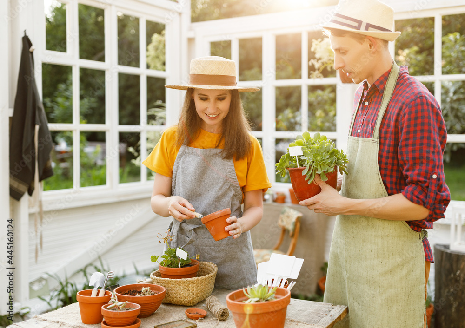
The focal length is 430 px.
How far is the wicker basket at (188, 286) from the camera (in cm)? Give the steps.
Edges: (152, 282), (217, 268)
True span across the line of sight ≈ 23.8 cm
Span in pixels = √((217 − 152)² + (282 − 268)²) = 66 px
Depth = focal length × true span ÷ span in pixels = 430 × 23.8 ÷ 66 = 155.1 cm
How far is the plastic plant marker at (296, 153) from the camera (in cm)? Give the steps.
Edges: (295, 145), (298, 167)
True span across the line of sight ≈ 7.8 cm
Span in pixels = √((298 − 295)² + (167 − 145)²) = 22 px
Depth = focal length × true span ÷ span in pixels = 430 × 7.8 ÷ 22 = 152.5 cm
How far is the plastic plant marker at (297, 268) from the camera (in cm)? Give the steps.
Edges: (299, 258), (293, 278)
True span across the line of sight ≈ 7.3 cm
Span in pixels = √((299 − 293)² + (278 − 258)²) = 21 px
Depth = focal length × true span ÷ span in pixels = 430 × 7.3 ÷ 21 = 149.5 cm
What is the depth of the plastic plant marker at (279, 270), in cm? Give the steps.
Edges: (283, 254), (273, 285)
True span across the line of sight ≈ 11.0 cm
Span in pixels = √((283 − 273)² + (285 − 254)²) = 33 px
Depth = focal length × true span ÷ span in pixels = 430 × 11.0 ÷ 33 = 143.3 cm
